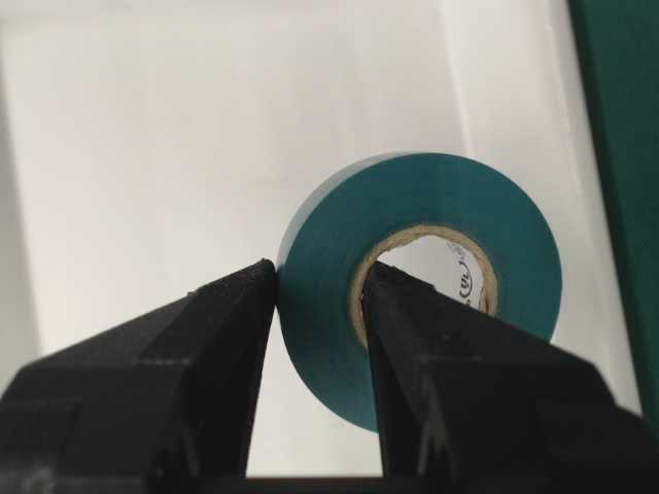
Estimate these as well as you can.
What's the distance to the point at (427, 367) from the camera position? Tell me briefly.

About 9.0 cm.

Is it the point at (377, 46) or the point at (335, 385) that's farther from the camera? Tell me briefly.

The point at (377, 46) is farther.

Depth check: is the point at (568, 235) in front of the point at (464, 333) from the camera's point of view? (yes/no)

No

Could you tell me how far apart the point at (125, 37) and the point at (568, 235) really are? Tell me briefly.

Approximately 17.0 cm.

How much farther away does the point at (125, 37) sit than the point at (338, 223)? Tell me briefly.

Estimated 8.8 cm.

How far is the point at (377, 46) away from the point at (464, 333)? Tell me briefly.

Straight line: 17.7 cm.

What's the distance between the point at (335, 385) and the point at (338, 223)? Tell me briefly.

Around 3.7 cm, point to point.

